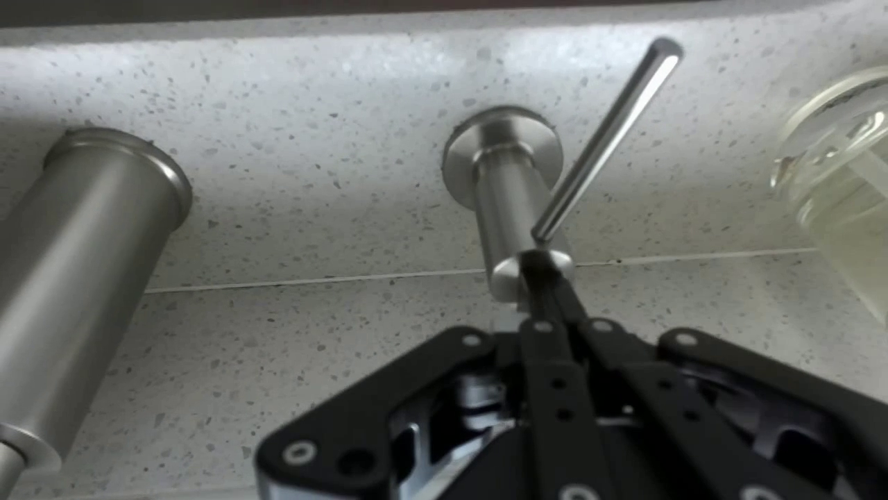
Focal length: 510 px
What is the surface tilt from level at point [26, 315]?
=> Around 87°.
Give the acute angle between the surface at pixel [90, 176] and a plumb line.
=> Around 10°.
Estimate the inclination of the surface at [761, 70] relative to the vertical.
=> Around 90°.
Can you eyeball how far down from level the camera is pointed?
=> Around 46°.
